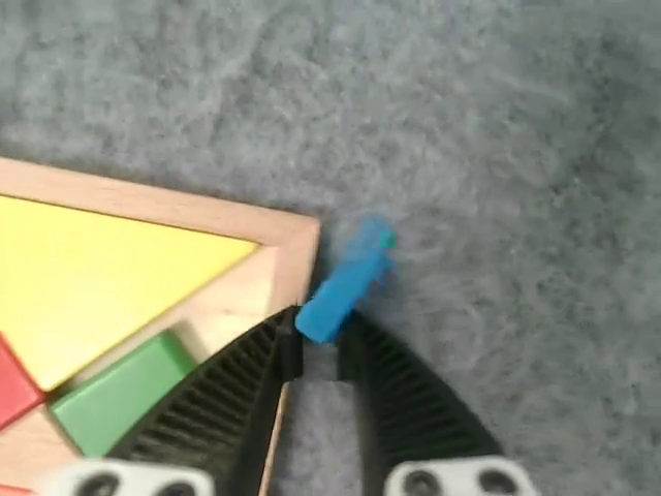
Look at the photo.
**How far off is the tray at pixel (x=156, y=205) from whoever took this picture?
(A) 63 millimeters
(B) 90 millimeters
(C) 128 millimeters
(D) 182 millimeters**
(C) 128 millimeters

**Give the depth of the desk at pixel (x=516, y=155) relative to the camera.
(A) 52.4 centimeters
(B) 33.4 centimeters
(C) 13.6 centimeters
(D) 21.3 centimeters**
(C) 13.6 centimeters

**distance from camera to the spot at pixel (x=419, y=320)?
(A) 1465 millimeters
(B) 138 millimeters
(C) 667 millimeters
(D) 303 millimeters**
(B) 138 millimeters

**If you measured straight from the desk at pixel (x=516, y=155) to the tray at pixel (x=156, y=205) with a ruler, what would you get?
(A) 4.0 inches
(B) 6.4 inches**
(A) 4.0 inches

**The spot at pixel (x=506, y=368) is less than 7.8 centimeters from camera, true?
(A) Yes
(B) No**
(B) No

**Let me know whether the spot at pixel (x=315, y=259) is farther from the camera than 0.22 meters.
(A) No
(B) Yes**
(A) No

